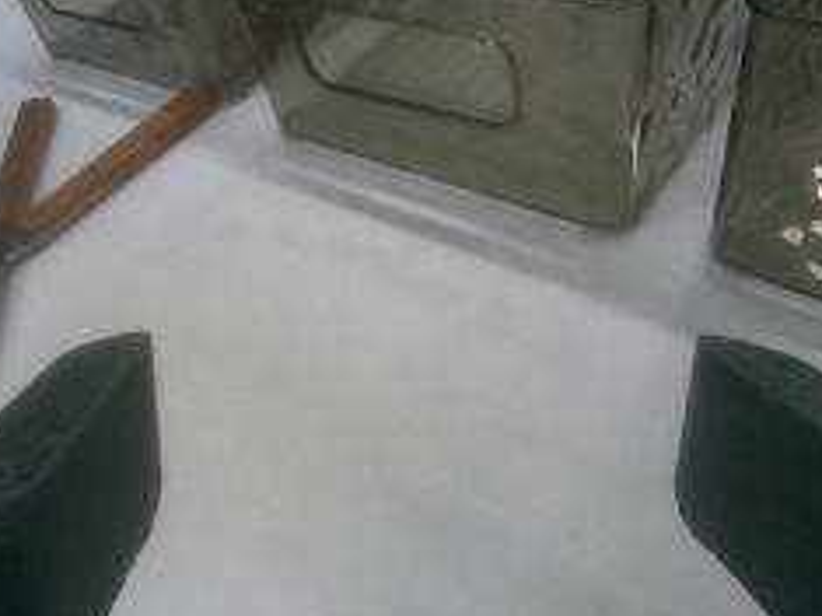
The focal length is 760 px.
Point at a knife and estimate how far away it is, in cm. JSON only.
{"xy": [26, 229], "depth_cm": 29.1}
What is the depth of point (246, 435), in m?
0.216
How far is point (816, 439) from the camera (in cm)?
7.4
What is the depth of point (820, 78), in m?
0.159
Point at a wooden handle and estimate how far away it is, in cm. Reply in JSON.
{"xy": [106, 176], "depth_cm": 30.6}
